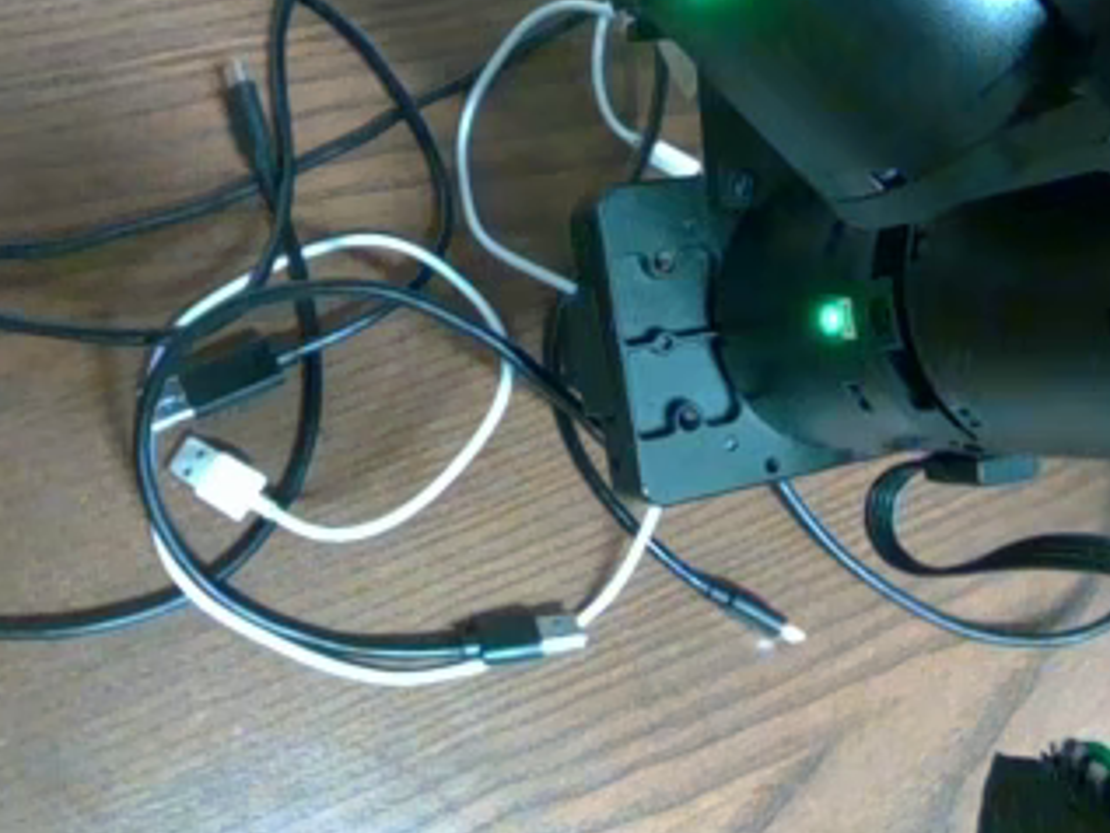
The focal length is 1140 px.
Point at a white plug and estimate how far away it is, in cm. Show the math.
Pixel: (229, 481)
Edge pixels: (180, 452), (256, 502)
Apparent size = √((256 - 180)² + (502 - 452)²) = 91 px
Actual size ≈ 2.5 cm
Depth = focal length · actual size / apparent size = 1140 · 2.5 / 91 = 31.3 cm
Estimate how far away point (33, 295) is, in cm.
31.8
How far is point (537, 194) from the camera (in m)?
0.370
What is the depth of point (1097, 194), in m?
0.139
